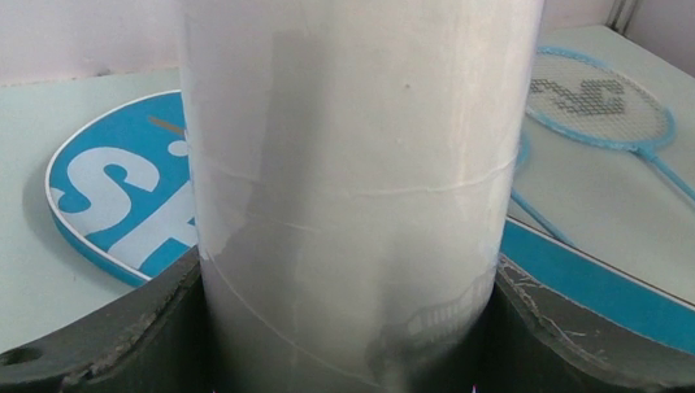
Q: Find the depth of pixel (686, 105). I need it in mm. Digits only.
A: 705
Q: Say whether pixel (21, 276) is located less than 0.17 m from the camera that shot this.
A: No
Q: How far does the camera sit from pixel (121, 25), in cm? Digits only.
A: 60.9
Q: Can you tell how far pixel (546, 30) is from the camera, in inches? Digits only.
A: 33.3
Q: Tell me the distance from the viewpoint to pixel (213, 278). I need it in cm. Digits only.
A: 10.1
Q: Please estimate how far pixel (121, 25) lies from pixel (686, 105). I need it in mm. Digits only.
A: 696
